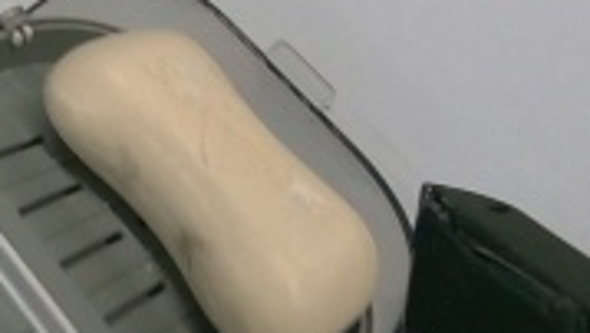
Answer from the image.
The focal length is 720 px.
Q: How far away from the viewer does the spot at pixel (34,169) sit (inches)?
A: I'd say 7in.
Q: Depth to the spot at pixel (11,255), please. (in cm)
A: Roughly 15cm.
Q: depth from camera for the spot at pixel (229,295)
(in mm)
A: Somewhere near 159mm.
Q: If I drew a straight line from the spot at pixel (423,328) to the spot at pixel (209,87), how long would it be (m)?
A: It's about 0.10m.
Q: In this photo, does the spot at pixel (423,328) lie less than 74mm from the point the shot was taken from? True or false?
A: False
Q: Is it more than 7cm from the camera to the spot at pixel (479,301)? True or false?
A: True
